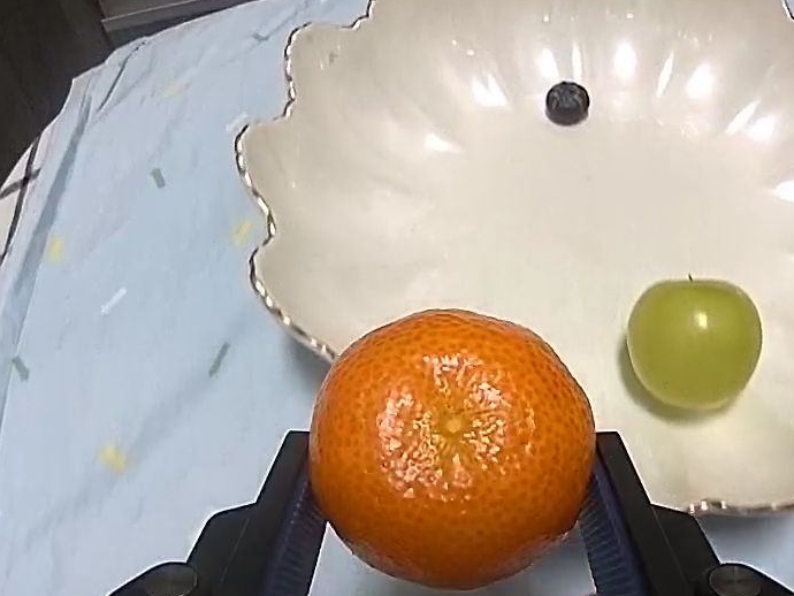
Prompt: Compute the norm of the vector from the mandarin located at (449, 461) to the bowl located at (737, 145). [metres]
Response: roughly 0.282 metres

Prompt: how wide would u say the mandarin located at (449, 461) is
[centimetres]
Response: 4.2 centimetres or so.

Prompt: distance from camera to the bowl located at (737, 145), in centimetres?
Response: 32.3 centimetres.

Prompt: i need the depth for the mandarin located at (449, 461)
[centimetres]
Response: 9.4 centimetres.

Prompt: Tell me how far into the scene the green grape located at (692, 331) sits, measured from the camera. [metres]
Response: I'd say 0.225 metres.

